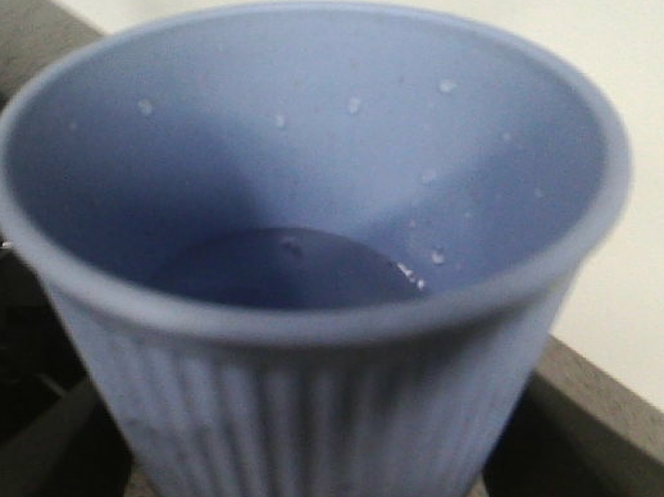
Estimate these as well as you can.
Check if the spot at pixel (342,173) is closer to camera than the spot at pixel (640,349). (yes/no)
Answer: Yes
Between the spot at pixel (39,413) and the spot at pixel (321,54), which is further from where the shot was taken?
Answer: The spot at pixel (39,413)
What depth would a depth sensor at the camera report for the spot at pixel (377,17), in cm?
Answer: About 11.0 cm
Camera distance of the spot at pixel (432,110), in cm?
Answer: About 11.5 cm
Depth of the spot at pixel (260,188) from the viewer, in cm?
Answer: About 13.0 cm
